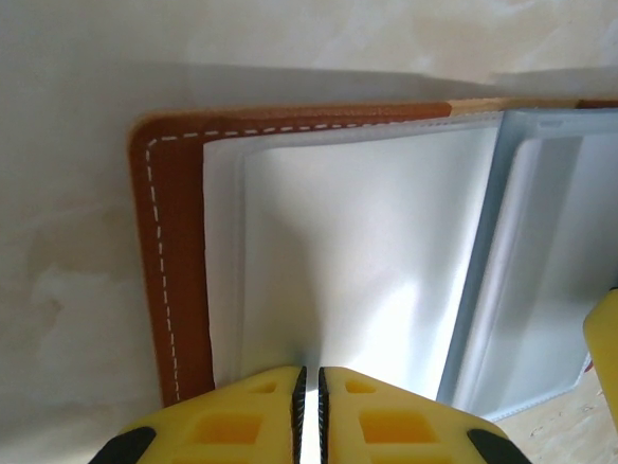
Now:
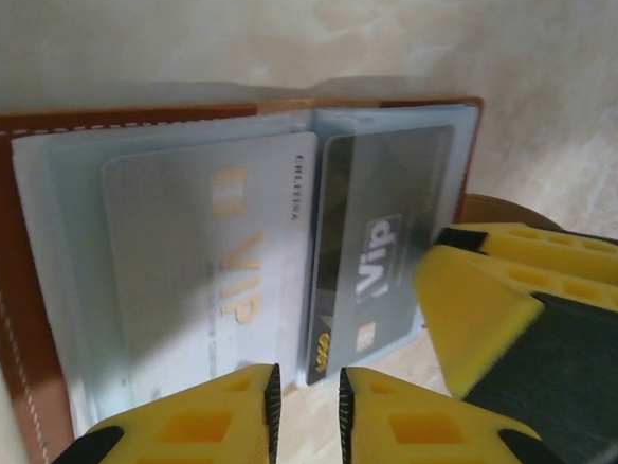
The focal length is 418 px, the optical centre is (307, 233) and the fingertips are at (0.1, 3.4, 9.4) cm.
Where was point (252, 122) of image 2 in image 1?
[436, 123]
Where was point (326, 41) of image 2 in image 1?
[508, 17]
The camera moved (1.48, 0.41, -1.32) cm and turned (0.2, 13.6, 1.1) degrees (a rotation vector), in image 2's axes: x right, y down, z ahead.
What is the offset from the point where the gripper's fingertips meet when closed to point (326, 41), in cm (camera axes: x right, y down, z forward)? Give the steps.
Match in image 1: (508, 17)
Lens distortion: small
Corrected for the turn = (508, 17) rotated by (-0.2, -13.6, -1.1) degrees = (393, 33)
Parallax in x = 393 - 326 = 67 px
Pixels from centre = 393 - 307 = 86 px
Depth = (focal length · move right - pixels from centre · move ahead) / parallax = (418 · 1.48 - 86 · (-1.32)) / 67 = (618.64 - (-113.52)) / 67 = 732.16 / 67 = 10.9 cm
Right of the camera = (x - centre x) · depth / focal length = (326 - 307) · 10.9 / 418 = 0.5 cm
Down from the camera = (y - centre y) · depth / focal length = (41 - 233) · 10.9 / 418 = -5.0 cm
From the fingertips = (right, down, depth) - fingertips = (0.5, -5.0, 10.9) - (0.1, 3.4, 9.4) = (0.4, -8.4, 1.5) cm
Would closing now pinch that exact spot? no
